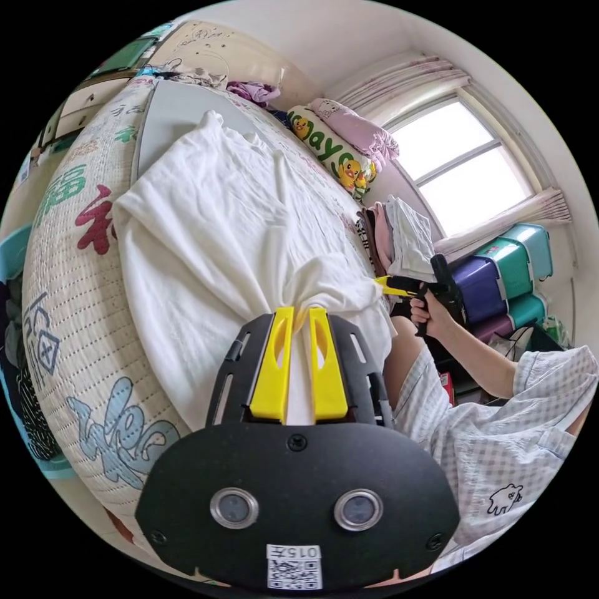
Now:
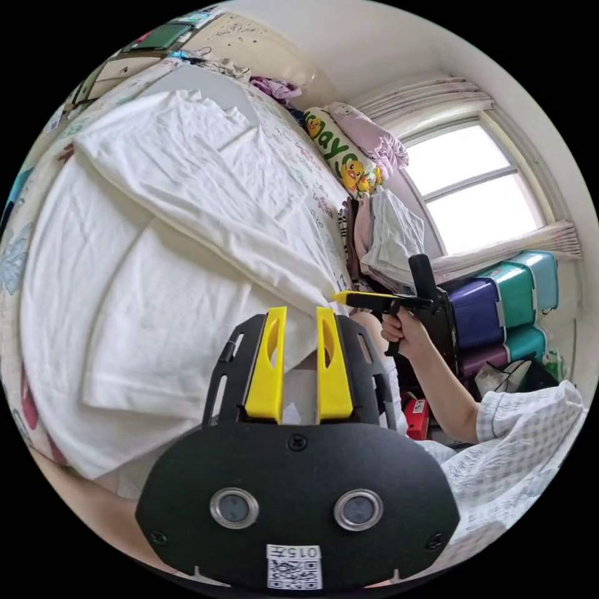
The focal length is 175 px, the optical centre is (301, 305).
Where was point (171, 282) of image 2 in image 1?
hidden
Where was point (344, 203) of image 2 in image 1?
[359, 214]
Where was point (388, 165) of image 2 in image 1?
[381, 158]
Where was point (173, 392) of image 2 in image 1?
hidden
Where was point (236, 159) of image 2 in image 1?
[295, 209]
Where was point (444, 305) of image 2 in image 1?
[452, 288]
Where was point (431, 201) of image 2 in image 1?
[423, 184]
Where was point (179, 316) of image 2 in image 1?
hidden
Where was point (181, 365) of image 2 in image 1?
hidden
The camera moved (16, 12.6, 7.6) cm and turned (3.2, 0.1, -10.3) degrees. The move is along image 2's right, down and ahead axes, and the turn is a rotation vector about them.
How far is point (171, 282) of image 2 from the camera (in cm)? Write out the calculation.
Same point in image 1: hidden, so can't triangulate
Depth ≈ 14.8 cm
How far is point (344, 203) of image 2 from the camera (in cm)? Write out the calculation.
Same point in image 1: (359, 214)
Lens distortion: too large to triangulate
Depth ≈ 71.8 cm
